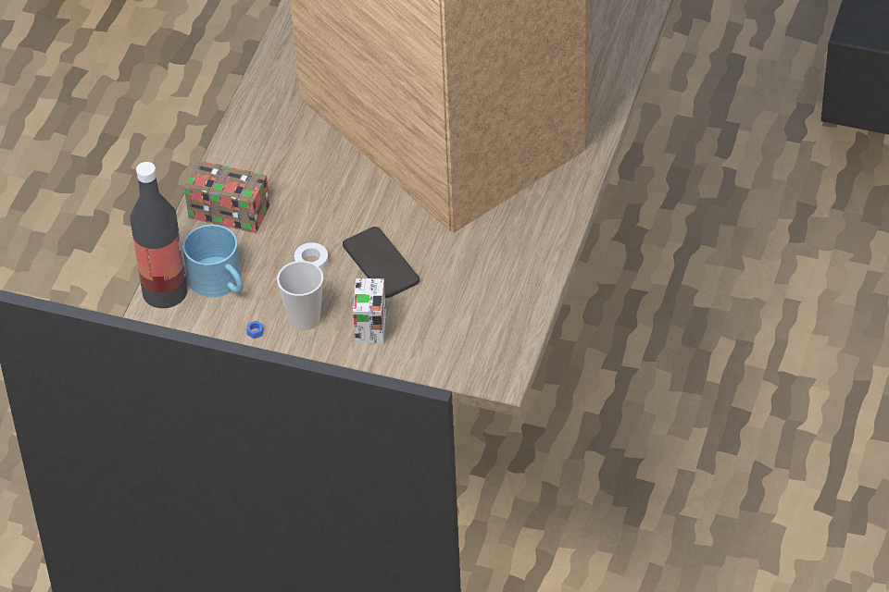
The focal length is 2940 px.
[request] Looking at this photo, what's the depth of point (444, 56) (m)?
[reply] 4.69 meters
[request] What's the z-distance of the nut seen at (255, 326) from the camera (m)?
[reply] 4.87 meters
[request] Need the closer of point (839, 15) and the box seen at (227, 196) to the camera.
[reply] the box seen at (227, 196)
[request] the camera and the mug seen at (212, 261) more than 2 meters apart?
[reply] yes
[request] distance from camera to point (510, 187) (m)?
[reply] 5.03 meters
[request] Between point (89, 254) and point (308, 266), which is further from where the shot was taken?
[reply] point (89, 254)
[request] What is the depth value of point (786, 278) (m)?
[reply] 5.78 meters
